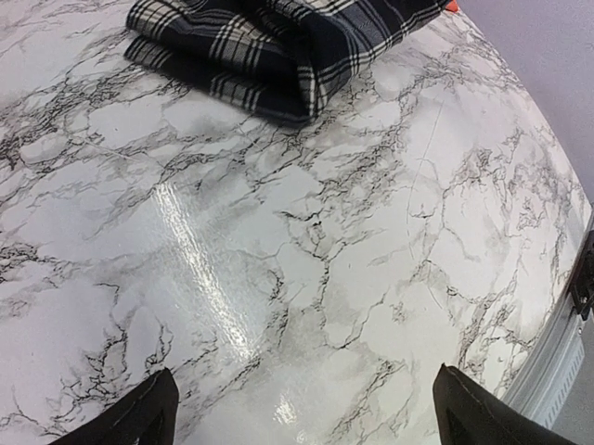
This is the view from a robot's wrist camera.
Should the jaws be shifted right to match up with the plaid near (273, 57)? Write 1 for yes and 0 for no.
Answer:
0
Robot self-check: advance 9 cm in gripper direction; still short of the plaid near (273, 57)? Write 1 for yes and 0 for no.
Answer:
1
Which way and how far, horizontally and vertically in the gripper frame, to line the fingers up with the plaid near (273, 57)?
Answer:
left 2.3 cm and up 11.5 cm
